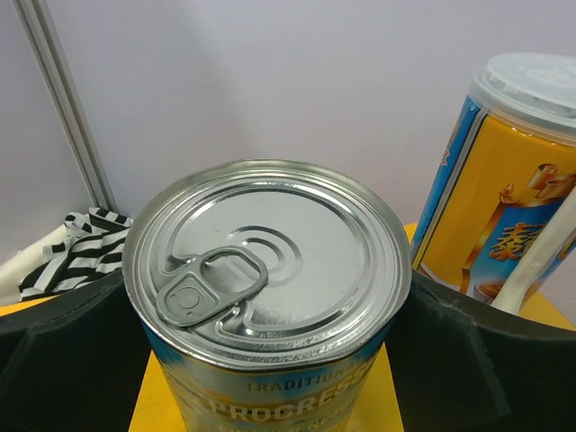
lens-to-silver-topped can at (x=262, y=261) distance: 9.9 centimetres.
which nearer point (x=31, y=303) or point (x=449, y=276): Point (x=449, y=276).
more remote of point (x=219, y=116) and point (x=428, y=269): Point (x=219, y=116).
